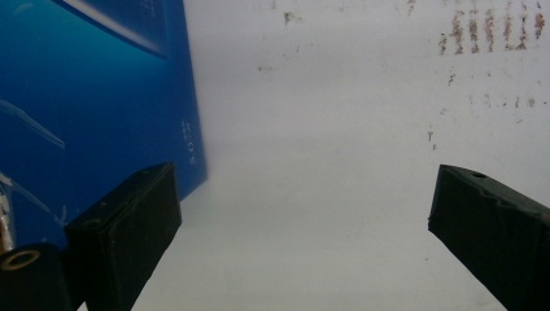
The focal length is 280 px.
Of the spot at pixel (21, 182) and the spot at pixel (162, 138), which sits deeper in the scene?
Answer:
the spot at pixel (162, 138)
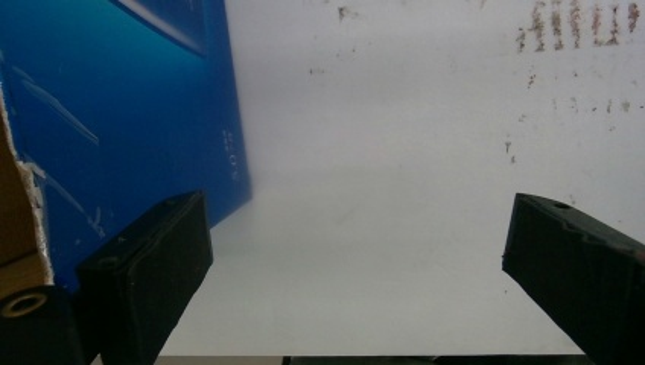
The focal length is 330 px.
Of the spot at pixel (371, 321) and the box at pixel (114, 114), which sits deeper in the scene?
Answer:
the spot at pixel (371, 321)
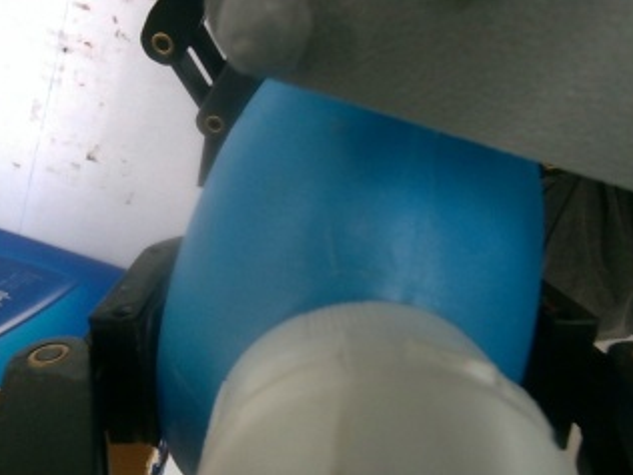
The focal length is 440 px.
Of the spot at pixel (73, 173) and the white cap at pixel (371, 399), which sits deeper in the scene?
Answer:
the spot at pixel (73, 173)
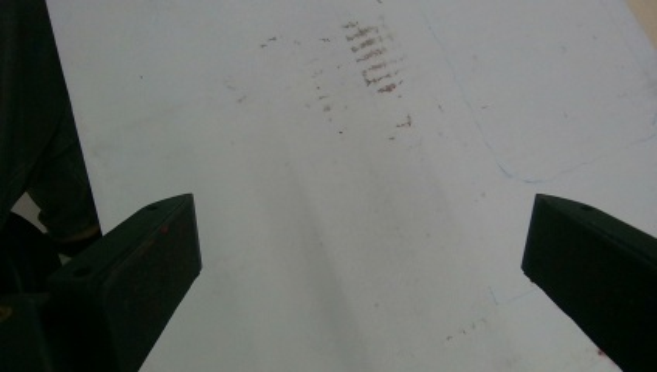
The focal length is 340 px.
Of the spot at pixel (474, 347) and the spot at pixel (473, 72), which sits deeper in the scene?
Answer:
the spot at pixel (473, 72)
